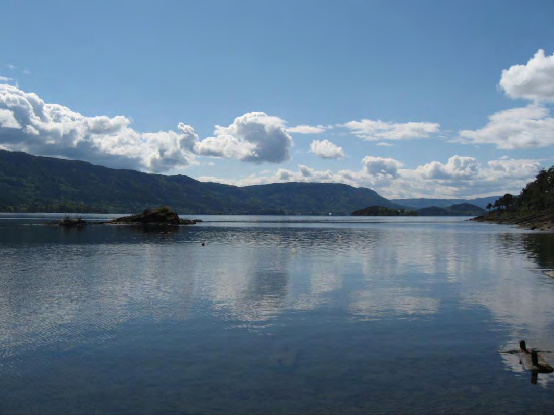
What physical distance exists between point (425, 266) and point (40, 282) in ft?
174

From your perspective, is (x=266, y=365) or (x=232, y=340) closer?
(x=266, y=365)

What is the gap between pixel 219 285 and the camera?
4702 cm

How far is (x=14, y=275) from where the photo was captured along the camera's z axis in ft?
171

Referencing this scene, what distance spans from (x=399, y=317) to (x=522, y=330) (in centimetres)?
856

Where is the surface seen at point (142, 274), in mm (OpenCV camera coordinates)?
(-17798, 8898, 54132)

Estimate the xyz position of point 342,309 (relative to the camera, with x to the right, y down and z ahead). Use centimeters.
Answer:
(575, 892, 3606)

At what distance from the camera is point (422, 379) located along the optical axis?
21.1m

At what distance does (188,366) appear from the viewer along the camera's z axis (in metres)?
22.6

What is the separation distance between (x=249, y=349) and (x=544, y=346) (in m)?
18.8

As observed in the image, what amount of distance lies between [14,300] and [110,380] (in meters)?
23.8

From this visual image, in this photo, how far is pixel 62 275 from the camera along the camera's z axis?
173 ft

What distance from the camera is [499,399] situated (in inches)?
744

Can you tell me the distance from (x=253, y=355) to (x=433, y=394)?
32.9ft

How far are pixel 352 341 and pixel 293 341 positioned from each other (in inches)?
154

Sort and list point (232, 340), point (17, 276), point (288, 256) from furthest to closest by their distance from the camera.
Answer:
point (288, 256), point (17, 276), point (232, 340)

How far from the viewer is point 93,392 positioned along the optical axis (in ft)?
63.7

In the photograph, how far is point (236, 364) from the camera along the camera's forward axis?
2300cm

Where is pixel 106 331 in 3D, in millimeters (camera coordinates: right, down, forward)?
(-12074, 8816, 28980)

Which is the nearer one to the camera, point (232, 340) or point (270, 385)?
point (270, 385)

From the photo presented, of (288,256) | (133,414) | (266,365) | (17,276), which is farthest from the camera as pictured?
(288,256)

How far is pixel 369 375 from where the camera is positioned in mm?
21447

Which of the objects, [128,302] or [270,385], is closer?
[270,385]
